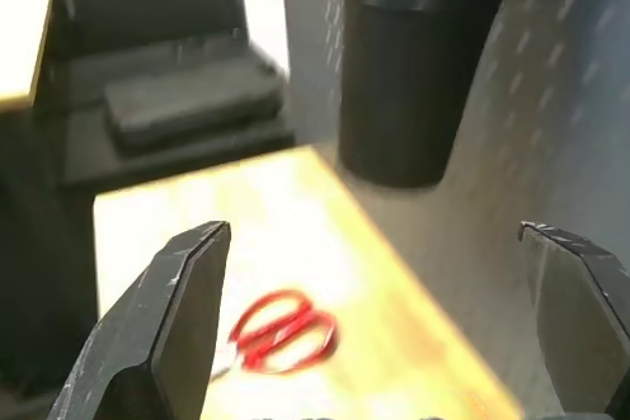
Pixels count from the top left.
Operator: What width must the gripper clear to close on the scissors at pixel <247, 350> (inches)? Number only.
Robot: 3.8
